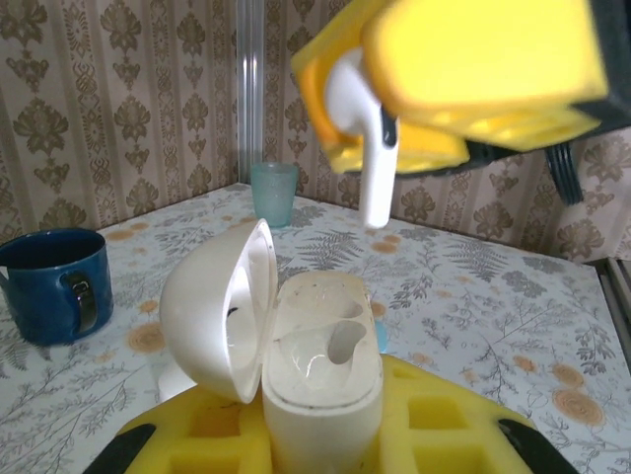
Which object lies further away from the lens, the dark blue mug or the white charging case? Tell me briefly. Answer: The dark blue mug is farther.
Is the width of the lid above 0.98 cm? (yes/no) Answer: yes
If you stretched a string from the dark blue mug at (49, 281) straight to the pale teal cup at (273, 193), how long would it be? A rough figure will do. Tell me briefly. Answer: That's roughly 35 cm.
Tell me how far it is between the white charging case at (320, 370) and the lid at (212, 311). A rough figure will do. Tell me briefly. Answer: Looks like 2 cm.
